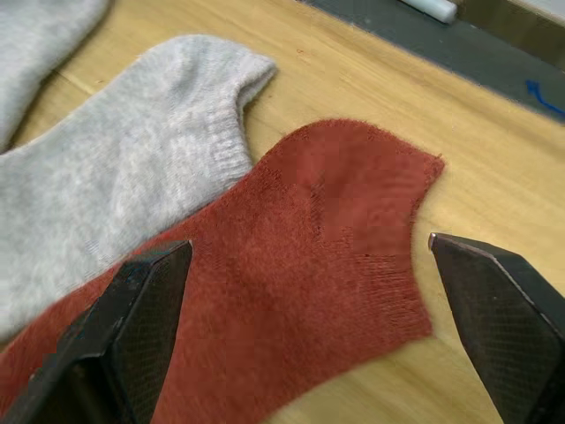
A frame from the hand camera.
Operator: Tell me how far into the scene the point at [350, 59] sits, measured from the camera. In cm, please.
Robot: ~18.3 cm.
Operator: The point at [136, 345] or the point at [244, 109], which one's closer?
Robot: The point at [136, 345].
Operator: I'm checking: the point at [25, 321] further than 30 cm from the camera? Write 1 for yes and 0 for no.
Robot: 0
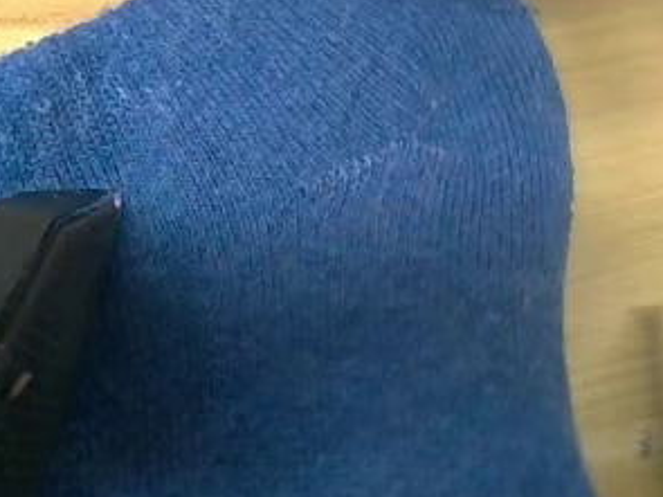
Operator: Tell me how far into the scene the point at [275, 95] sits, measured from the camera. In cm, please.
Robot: ~10.4 cm.
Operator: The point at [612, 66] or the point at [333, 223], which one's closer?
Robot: The point at [333, 223].
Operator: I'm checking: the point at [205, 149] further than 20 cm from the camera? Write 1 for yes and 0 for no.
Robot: 0
